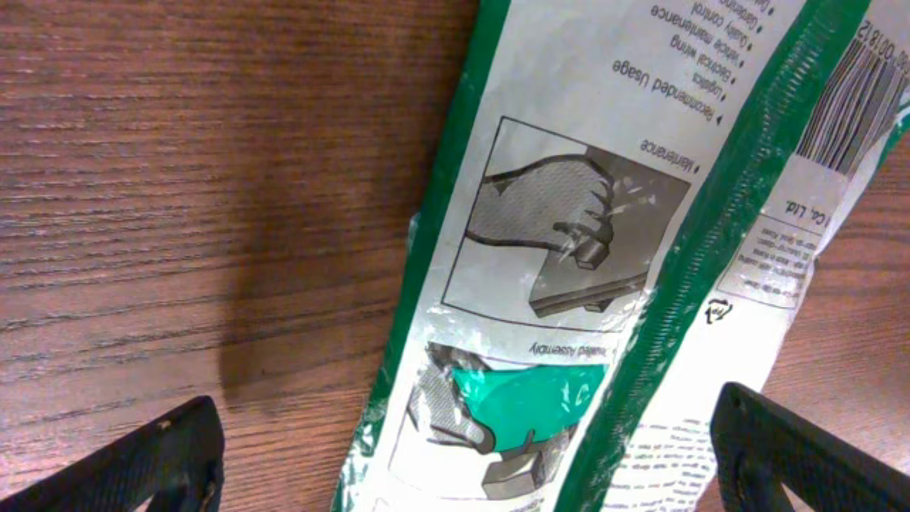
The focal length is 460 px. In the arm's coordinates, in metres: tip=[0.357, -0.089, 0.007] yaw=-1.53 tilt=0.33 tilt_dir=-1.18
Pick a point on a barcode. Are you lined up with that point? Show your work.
Barcode: pixel (855, 113)
Going straight down, the gripper lands at: (440, 395)
Error right in the picture ≈ 0.107 m
Error up in the picture ≈ 0.061 m
Picture right, in the arm's axes = (cos(yaw), sin(yaw)) = (cos(-1.53), sin(-1.53)) = (0.041, -0.999)
Picture up, in the arm's axes = (-sin(yaw), cos(yaw)) = (0.999, 0.041)
Move = error right * picture right + error up * picture up = 0.107 * (0.041, -0.999) + 0.061 * (0.999, 0.041) = (0.065, -0.104) m
New position = tip + move = (0.357, -0.089) + (0.065, -0.104) = (0.422, -0.193) m
Length of the move = sqrt(0.065^2 + (-0.104)^2) = 0.123 m
Lined up (within 0.02 m)? 0.123 >= 0.02, so no
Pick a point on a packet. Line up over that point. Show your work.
Packet: pixel (674, 130)
Going straight down, the gripper lands at: (440, 395)
Error right in the picture ≈ 0.051 m
Error up in the picture ≈ 0.057 m
Picture right, in the arm's axes = (cos(yaw), sin(yaw)) = (cos(-1.53), sin(-1.53)) = (0.041, -0.999)
Picture up, in the arm's axes = (-sin(yaw), cos(yaw)) = (0.999, 0.041)
Move = error right * picture right + error up * picture up = 0.051 * (0.041, -0.999) + 0.057 * (0.999, 0.041) = (0.059, -0.049) m
New position = tip + move = (0.357, -0.089) + (0.059, -0.049) = (0.416, -0.138) m
Length of the move = sqrt(0.059^2 + (-0.049)^2) = 0.077 m
Already lined up (within 0.02 m)? 0.077 >= 0.02, so no
